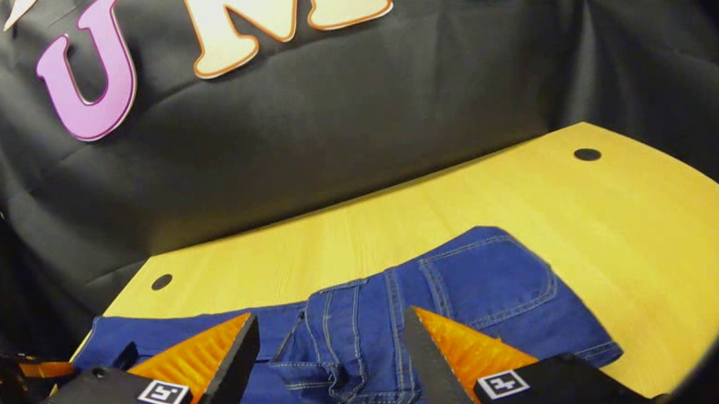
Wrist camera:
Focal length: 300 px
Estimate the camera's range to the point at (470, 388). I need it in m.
0.072
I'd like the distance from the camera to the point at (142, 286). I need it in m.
0.446
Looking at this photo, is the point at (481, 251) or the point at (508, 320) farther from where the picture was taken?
point at (481, 251)
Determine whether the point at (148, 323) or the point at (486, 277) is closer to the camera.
point at (486, 277)
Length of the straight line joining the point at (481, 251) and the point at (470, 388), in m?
0.224
